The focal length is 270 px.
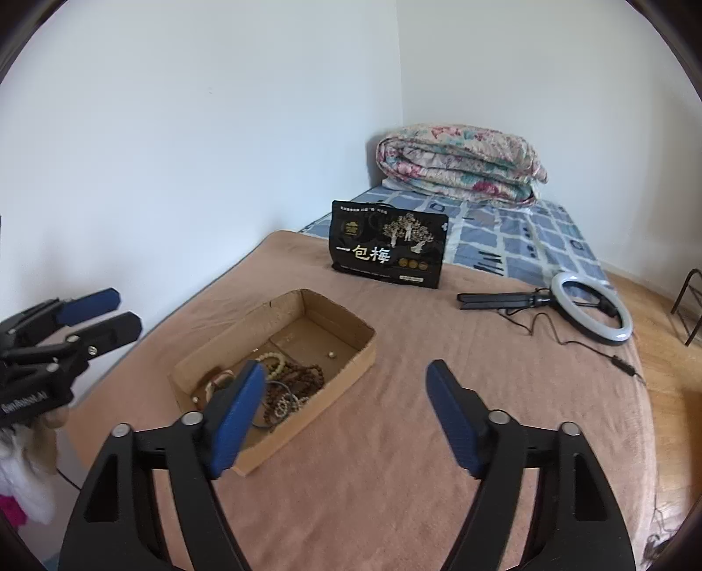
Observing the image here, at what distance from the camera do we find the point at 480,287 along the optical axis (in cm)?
51.0

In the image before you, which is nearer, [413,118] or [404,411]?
[404,411]

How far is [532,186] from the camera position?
0.830m

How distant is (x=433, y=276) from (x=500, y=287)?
0.516 feet

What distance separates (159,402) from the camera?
32.1 centimetres

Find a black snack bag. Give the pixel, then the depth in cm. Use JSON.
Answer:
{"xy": [388, 250], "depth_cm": 51.8}

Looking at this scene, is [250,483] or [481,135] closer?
[250,483]

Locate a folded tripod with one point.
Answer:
(588, 307)

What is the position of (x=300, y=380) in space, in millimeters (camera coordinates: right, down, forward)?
(-61, 119, 349)

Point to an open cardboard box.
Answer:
(363, 346)

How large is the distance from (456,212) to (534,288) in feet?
1.620

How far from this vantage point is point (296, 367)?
37.3 centimetres

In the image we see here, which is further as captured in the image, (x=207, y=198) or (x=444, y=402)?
(x=207, y=198)

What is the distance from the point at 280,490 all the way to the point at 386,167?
3.780ft

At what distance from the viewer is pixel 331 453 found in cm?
27.4

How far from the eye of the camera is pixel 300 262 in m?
0.624

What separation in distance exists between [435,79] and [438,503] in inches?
66.66

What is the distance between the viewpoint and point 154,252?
1.424 ft

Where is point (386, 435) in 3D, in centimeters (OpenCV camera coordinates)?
(4.9, 17.2, 29.0)

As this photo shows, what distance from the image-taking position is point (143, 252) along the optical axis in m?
0.410
